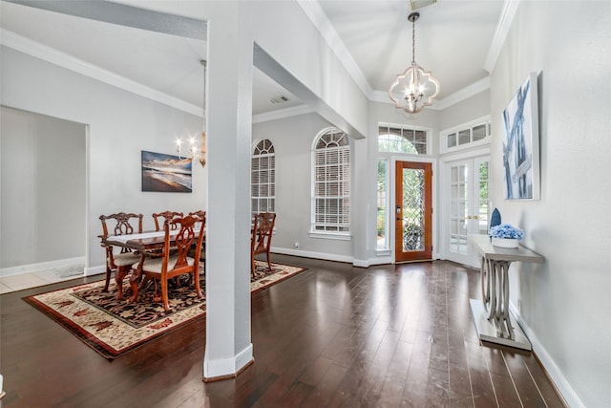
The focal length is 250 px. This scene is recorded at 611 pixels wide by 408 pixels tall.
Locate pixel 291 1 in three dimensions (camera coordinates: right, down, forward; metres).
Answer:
(-0.13, -1.97, 2.46)

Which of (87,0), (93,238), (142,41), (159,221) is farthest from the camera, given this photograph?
(159,221)

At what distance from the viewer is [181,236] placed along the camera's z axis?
2.86m

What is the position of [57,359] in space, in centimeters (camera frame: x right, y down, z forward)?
(-188, 118, 192)

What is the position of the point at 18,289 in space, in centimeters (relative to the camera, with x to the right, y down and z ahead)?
(-382, 114, 337)

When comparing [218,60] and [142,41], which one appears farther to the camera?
[142,41]

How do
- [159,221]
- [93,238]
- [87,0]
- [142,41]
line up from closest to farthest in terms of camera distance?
[87,0] → [142,41] → [93,238] → [159,221]

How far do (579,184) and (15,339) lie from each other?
172 inches

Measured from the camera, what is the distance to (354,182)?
16.6 feet

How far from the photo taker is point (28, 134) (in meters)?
4.27

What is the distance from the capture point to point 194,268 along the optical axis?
123 inches

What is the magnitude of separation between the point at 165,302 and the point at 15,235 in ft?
11.5

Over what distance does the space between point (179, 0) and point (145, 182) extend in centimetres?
393

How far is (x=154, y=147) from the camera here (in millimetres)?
4957

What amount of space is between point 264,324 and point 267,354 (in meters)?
0.50

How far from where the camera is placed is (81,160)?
16.3 ft

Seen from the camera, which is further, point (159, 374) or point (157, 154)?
point (157, 154)

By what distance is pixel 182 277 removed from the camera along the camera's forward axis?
3.99 meters

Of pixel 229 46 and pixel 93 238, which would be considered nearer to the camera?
pixel 229 46

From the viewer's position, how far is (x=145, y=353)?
201 centimetres

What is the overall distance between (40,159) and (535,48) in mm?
6949

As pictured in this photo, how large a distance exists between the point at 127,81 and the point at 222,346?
4.88m

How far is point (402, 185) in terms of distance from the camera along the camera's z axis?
16.9 ft
